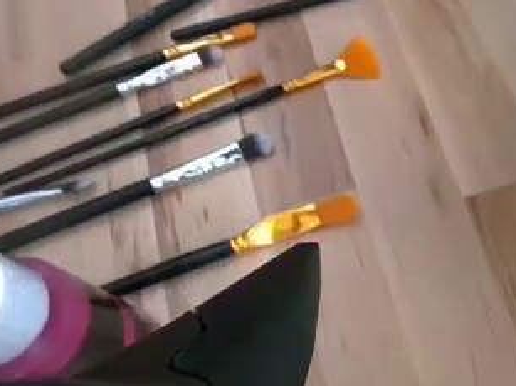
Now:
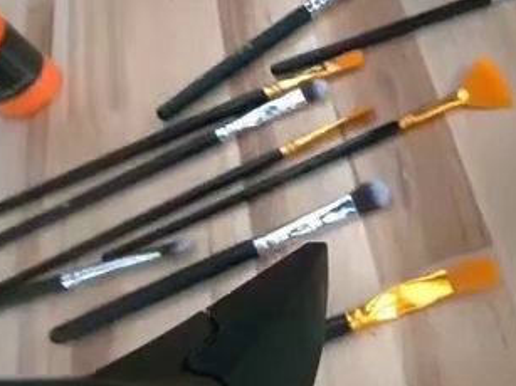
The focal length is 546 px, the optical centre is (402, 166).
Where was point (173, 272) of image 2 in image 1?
[74, 207]
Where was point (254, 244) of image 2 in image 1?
[150, 183]
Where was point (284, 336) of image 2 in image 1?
on the gripper
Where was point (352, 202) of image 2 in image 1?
[239, 150]
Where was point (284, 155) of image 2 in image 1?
[180, 109]
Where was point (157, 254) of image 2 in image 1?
[58, 190]
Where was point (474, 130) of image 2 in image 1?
[347, 95]
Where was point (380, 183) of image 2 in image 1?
[264, 135]
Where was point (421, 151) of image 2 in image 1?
[301, 111]
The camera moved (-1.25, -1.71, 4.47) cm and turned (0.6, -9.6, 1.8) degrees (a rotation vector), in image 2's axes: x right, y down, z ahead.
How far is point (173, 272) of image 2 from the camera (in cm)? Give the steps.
Match in image 1: (74, 207)
Lens distortion: small
Without the rotation = (74, 207) rotated by (-0.6, 9.6, -1.8) degrees = (189, 217)
Disparity in y = 217 - 272 = -55 px
Pixels from centre = 217 - 166 = 51 px
Depth = (focal length × move down - pixels from centre × move ahead) / disparity = (546 × (-1.71) - 51 × 4.47) / (-55) = (-933.66 - 227.97) / (-55) = -1161.63 / (-55) = 21.1 cm
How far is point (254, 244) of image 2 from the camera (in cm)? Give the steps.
Match in image 1: (150, 183)
Lens distortion: small
Without the rotation = (150, 183) rotated by (-0.6, 9.6, -1.8) degrees = (255, 194)
Disparity in y = 194 - 244 = -50 px
Pixels from centre = 194 - 166 = 28 px
Depth = (focal length × move down - pixels from centre × move ahead) / disparity = (546 × (-1.71) - 28 × 4.47) / (-50) = (-933.66 - 125.16) / (-50) = -1058.82 / (-50) = 21.2 cm
